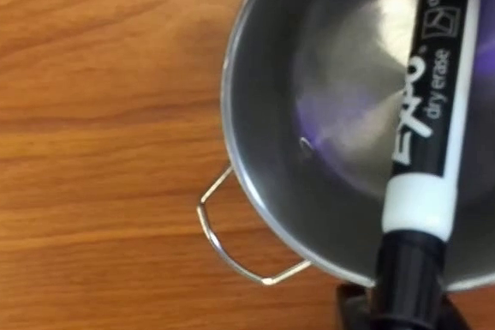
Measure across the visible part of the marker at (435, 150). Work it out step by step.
True size ≈ 1.7 cm
Endpoints: (395, 145), (462, 154)
Size in the image = √((462 − 395)² + (154 − 145)²) = 68 px
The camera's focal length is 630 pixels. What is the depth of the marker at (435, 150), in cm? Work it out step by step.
Distance from the camera = focal length × true size ÷ size in the image = 630 × 1.7 ÷ 68 = 15.8 cm
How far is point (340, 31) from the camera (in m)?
0.21
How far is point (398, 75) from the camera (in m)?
0.21
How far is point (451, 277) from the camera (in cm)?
17.3
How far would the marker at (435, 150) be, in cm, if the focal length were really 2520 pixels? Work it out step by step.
Distance from the camera = focal length × true size ÷ size in the image = 2520 × 1.7 ÷ 68 = 63.0 cm
